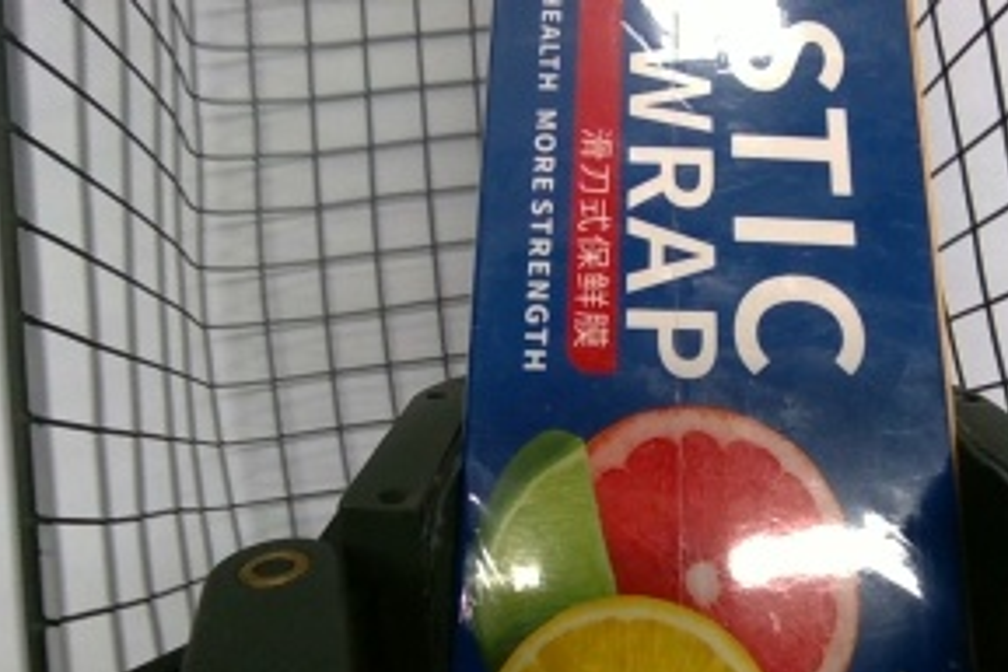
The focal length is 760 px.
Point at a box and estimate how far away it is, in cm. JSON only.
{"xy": [712, 659], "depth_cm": 7.6}
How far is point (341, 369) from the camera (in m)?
0.185
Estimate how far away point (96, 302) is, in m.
0.184
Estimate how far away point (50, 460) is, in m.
0.182
